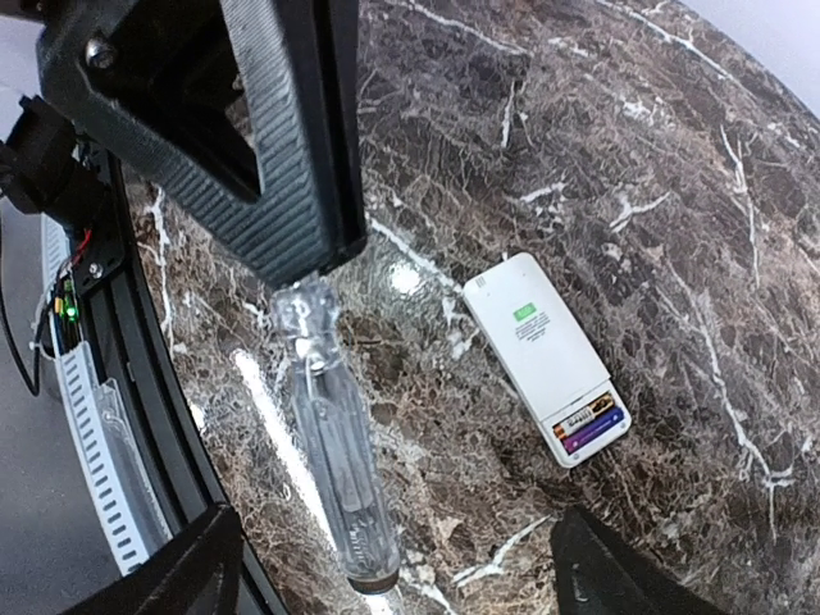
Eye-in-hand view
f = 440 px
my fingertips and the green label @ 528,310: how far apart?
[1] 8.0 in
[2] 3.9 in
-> 1
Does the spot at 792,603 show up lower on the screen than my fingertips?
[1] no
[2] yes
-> 2
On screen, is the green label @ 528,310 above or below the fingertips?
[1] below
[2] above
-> 2
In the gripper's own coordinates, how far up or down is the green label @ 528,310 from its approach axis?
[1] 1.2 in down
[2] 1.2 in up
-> 1
